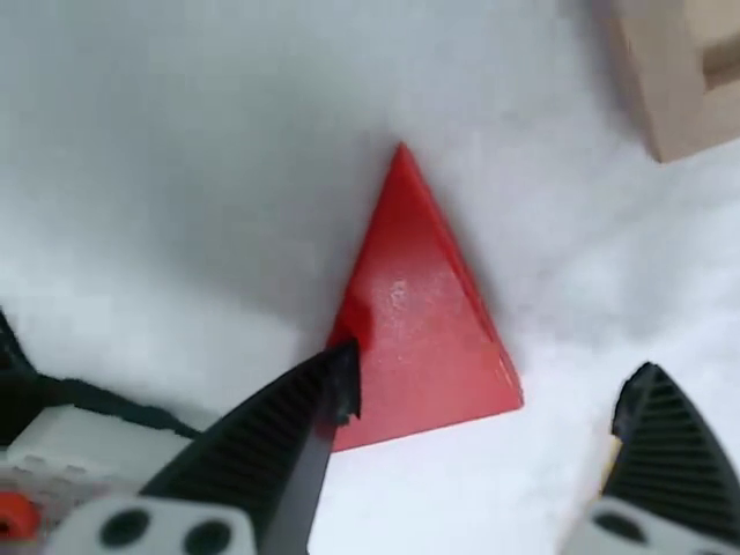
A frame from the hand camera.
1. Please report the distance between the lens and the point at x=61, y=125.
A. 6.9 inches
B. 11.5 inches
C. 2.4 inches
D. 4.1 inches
D
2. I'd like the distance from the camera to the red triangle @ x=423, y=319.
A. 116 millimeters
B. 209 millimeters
A
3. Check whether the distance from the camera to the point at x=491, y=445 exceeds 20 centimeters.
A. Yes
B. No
B
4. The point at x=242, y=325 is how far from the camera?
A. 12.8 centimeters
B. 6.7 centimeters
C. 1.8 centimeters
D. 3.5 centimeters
A
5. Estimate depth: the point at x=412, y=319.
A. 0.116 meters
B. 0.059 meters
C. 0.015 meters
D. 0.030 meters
A
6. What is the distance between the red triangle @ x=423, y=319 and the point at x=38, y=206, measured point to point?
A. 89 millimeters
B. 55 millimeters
A
